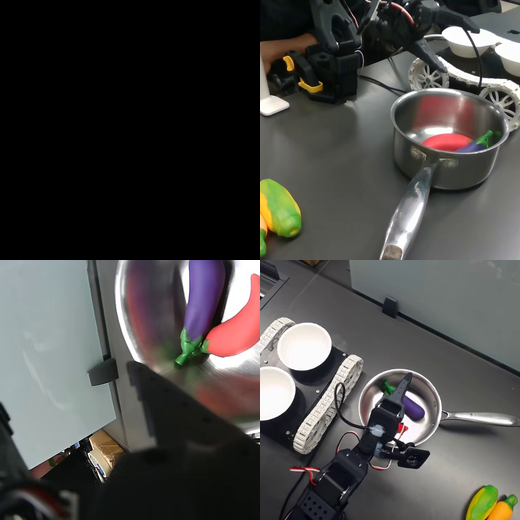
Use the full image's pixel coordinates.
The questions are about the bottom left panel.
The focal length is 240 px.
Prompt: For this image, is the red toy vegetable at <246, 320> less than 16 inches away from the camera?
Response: yes

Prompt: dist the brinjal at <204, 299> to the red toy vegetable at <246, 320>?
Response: 2.1 inches

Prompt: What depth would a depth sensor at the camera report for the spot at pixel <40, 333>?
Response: 16.7 inches

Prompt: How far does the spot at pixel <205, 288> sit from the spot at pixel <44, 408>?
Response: 16.1 inches

